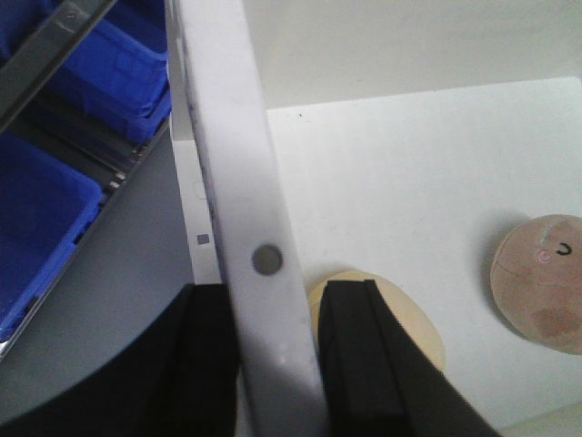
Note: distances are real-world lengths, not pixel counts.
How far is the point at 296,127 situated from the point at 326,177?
0.04 meters

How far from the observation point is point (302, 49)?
0.27 metres

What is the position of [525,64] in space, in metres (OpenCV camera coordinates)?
(0.205, -0.112, 0.375)

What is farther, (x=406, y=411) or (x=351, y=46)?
(x=351, y=46)

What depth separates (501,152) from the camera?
38.4 cm

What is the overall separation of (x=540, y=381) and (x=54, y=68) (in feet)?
1.69

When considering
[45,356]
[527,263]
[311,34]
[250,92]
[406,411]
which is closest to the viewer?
[406,411]

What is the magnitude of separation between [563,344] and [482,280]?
65mm

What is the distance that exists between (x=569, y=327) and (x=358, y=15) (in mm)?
236

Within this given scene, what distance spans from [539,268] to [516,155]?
126 millimetres

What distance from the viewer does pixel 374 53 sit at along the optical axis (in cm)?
29.6

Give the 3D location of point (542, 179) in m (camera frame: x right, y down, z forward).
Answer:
(0.226, -0.016, 0.386)

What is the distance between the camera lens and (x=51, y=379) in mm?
1045

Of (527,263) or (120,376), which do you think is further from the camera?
(527,263)

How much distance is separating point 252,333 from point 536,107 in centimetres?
41.8

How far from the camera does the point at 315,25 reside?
0.797 ft

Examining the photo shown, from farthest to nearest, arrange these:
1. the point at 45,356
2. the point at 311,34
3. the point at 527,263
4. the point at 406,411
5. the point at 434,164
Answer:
1. the point at 45,356
2. the point at 434,164
3. the point at 527,263
4. the point at 311,34
5. the point at 406,411

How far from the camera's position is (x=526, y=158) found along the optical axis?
1.274 feet

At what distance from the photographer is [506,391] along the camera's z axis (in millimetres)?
323

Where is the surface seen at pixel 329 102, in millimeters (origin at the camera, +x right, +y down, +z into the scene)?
(40, -77, 355)

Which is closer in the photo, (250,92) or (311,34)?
(250,92)

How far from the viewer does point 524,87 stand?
40.7 cm

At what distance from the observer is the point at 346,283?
98 millimetres
